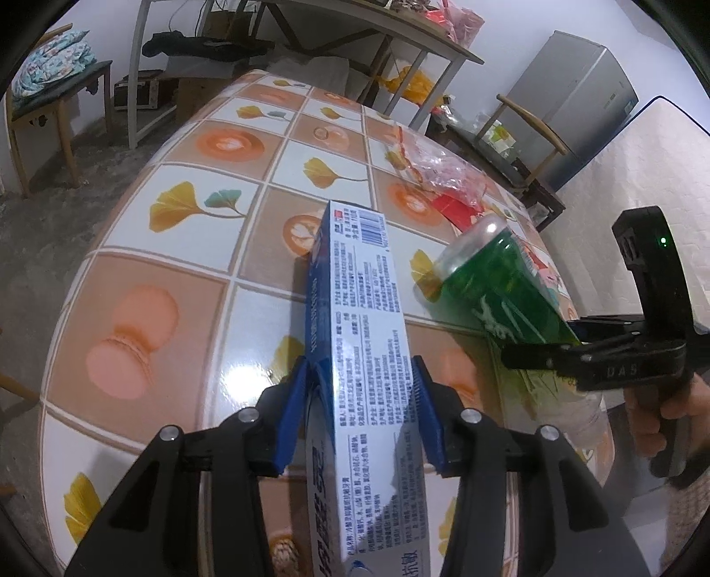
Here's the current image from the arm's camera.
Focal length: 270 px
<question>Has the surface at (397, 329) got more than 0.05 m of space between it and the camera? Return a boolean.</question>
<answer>true</answer>
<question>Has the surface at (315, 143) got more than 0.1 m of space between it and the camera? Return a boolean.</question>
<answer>true</answer>
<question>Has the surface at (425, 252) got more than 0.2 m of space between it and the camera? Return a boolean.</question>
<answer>true</answer>
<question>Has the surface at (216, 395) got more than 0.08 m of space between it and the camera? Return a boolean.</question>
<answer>true</answer>
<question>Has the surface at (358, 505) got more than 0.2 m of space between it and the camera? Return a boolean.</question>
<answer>false</answer>
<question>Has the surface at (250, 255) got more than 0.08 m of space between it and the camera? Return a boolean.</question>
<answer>true</answer>
